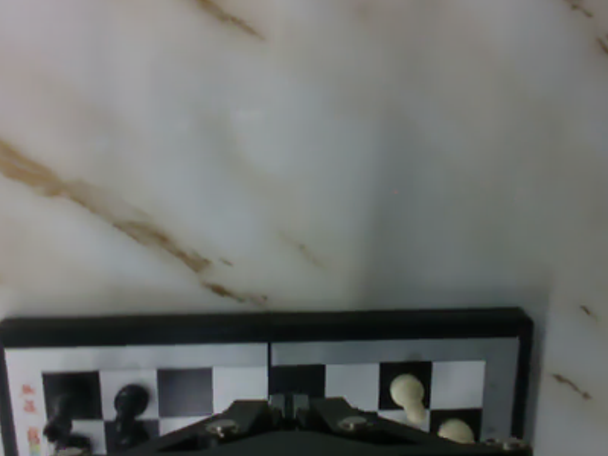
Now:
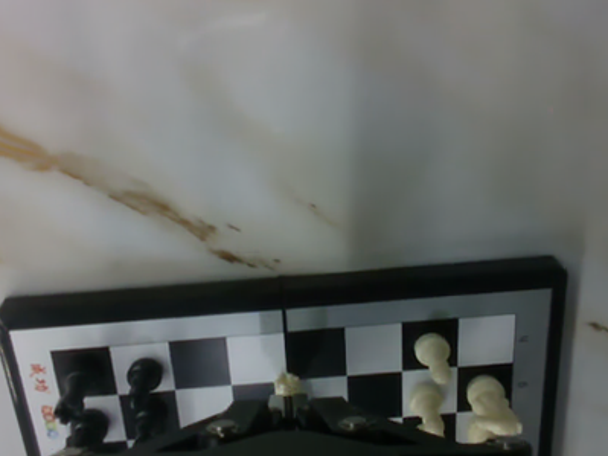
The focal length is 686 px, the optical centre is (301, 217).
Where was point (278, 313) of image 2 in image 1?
[263, 347]
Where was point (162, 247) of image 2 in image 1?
[157, 278]
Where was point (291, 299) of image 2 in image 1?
[277, 334]
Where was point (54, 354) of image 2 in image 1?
[45, 375]
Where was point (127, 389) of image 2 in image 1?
[113, 415]
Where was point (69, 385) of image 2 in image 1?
[58, 406]
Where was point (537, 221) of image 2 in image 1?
[508, 275]
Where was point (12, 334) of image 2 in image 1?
[7, 353]
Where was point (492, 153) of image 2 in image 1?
[470, 208]
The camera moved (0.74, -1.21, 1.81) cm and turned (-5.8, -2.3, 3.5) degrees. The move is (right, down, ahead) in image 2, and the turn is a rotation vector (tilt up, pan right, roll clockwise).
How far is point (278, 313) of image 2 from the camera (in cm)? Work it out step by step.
Match in image 1: (263, 347)
Lens distortion: small
With the camera's turn undone = (263, 347) rotated by (5.8, 2.3, -3.5) degrees = (297, 277)
Shift in y = 277 - 313 = -36 px
Pixels from centre = 277 - 217 = 60 px
Depth = (focal length * move down - pixels from centre * move ahead) / shift = (686 * (-1.21) - 60 * 1.81) / (-36) = (-830.06 - 108.6) / (-36) = -938.66 / (-36) = 26.1 cm
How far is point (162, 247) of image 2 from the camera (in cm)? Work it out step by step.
Match in image 1: (157, 278)
Lens distortion: small
With the camera's turn undone = (157, 278) rotated by (5.8, 2.3, -3.5) degrees = (188, 216)
Shift in y = 216 - 247 = -31 px
Pixels from centre = 216 - 217 = -1 px
Depth = (focal length * move down - pixels from centre * move ahead) / shift = (686 * (-1.21) - (-1) * 1.81) / (-31) = (-830.06 - (-1.81)) / (-31) = -828.25 / (-31) = 26.7 cm
